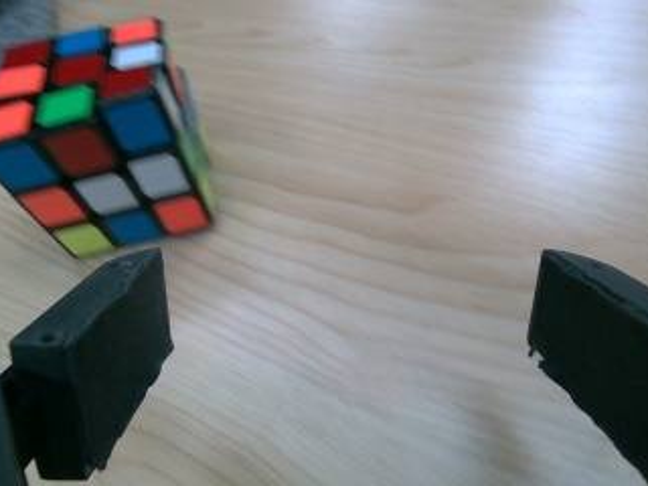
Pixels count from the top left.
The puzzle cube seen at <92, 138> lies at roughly 13 centimeters from the camera.
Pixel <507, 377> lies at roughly 12 centimeters from the camera.
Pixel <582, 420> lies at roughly 12 centimeters from the camera.
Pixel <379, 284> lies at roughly 15 centimeters from the camera.
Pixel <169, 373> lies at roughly 13 centimeters from the camera.
